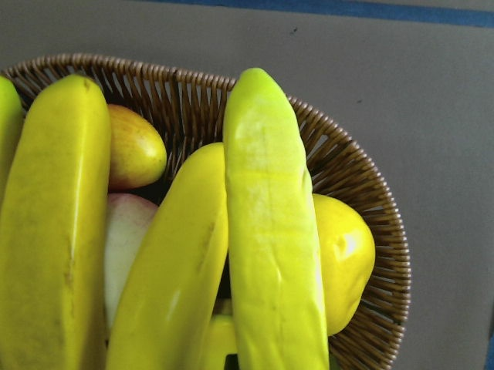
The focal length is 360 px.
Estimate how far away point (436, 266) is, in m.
0.238
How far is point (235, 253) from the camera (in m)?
0.089
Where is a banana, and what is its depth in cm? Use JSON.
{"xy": [168, 293], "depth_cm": 12.6}
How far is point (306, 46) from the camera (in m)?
0.241
